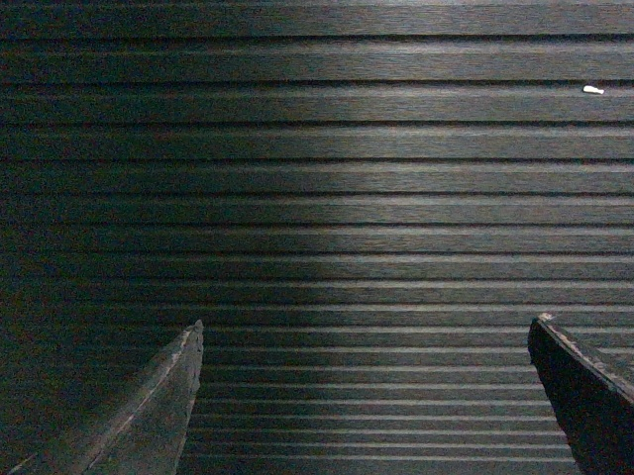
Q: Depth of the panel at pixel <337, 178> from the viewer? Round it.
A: 26 cm from the camera.
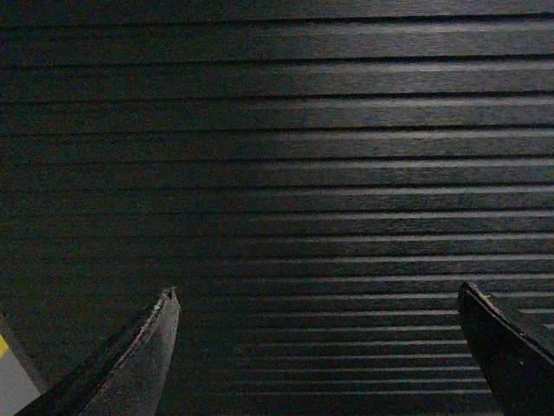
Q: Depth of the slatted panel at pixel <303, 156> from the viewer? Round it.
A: 26 cm from the camera.
